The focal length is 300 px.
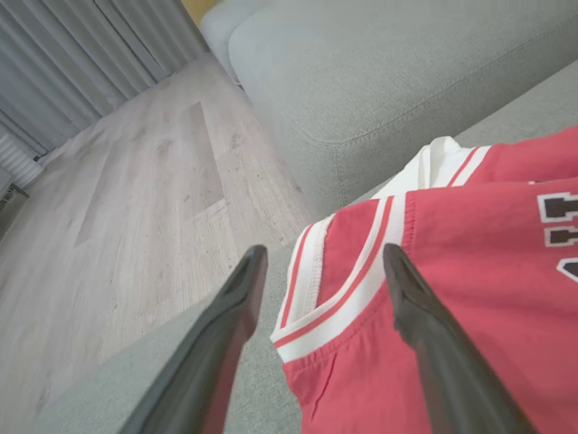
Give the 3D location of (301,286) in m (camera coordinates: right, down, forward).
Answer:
(0.008, 0.040, 0.169)

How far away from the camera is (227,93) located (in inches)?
72.92

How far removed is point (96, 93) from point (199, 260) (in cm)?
287.6

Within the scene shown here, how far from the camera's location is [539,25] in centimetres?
34.5

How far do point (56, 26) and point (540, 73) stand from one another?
137.93 inches

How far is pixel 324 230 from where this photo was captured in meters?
0.177

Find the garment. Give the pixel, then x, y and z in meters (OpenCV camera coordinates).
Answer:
(510,338), at (0.085, 0.047, 0.100)

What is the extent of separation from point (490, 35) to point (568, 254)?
15.42 inches

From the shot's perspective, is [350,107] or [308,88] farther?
[308,88]

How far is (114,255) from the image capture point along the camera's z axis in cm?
116.0

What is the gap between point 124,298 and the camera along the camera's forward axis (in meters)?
0.960

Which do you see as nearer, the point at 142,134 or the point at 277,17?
the point at 277,17

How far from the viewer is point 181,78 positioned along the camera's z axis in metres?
2.691

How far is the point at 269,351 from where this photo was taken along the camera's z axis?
0.602 ft

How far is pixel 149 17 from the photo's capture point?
9.062 feet

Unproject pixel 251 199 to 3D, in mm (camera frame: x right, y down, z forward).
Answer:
(-118, -56, 994)

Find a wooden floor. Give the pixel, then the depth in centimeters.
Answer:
(118, 211), 140.7 centimeters

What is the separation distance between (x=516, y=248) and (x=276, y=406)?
145 millimetres
